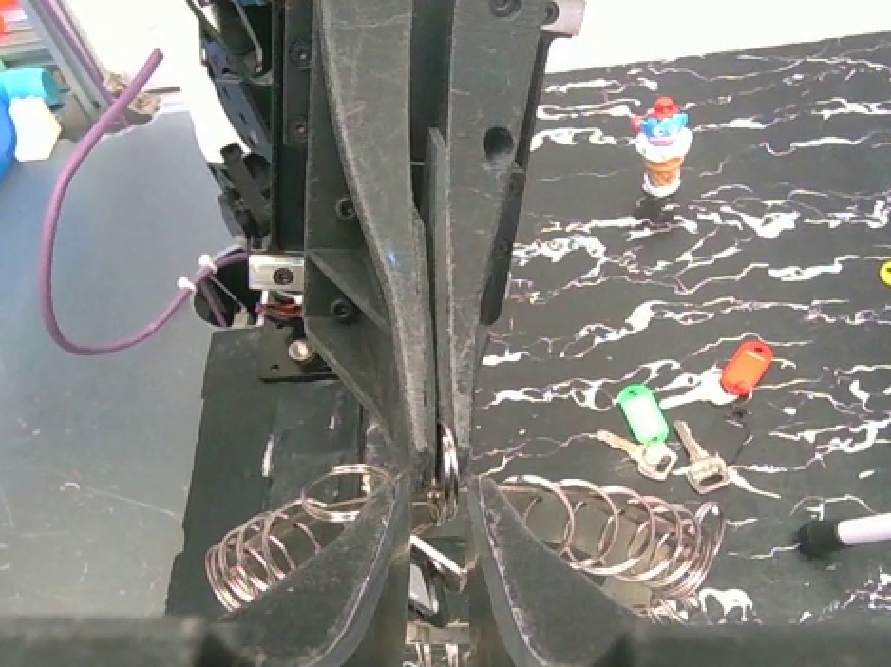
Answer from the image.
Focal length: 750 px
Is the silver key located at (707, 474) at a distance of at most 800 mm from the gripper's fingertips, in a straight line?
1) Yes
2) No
1
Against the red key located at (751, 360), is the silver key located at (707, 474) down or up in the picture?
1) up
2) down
2
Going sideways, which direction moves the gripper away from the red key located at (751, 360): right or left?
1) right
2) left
2
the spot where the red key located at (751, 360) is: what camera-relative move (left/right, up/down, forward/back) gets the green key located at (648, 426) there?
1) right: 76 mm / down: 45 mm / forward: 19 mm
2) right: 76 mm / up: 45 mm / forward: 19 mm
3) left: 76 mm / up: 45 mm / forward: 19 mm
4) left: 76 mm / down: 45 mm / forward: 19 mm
2
